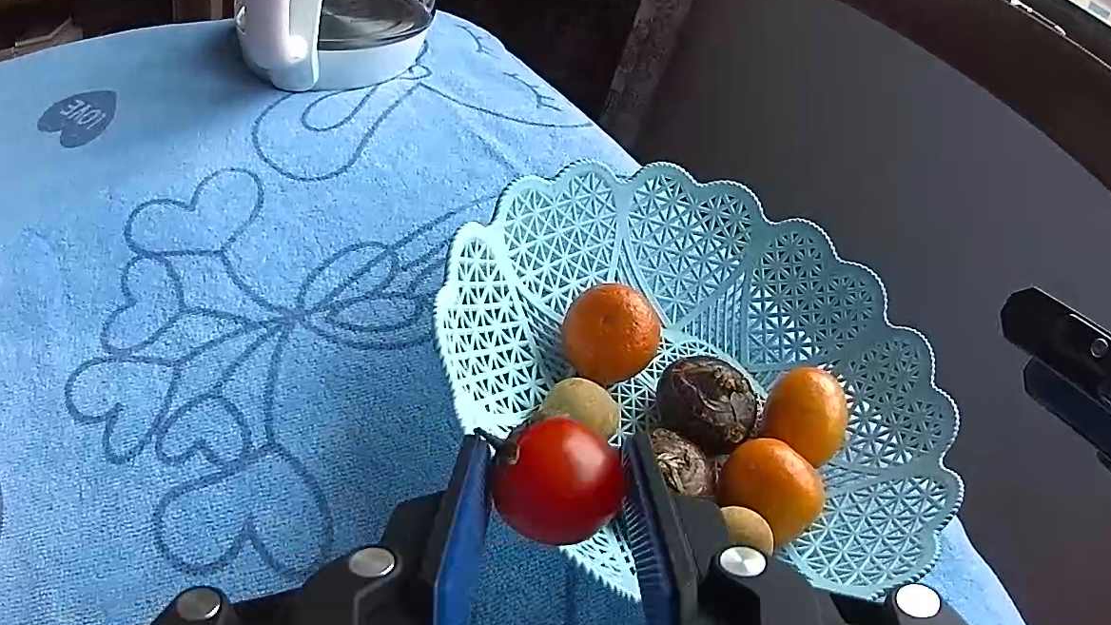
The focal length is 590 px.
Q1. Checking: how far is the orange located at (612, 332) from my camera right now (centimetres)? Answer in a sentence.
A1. Seen from the camera, the orange located at (612, 332) lies at a depth of 22.1 cm.

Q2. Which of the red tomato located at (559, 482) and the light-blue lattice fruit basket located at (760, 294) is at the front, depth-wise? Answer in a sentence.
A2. Out of the red tomato located at (559, 482) and the light-blue lattice fruit basket located at (760, 294), closest to the camera is the red tomato.

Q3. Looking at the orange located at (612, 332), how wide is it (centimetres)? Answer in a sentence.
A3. The estimated width of the orange located at (612, 332) is 3.8 cm.

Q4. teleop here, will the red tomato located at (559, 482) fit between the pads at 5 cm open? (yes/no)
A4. yes

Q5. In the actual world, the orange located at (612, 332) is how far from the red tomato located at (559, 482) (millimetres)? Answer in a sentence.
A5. The segment joining the orange located at (612, 332) and the red tomato located at (559, 482) has a length of 114 mm.

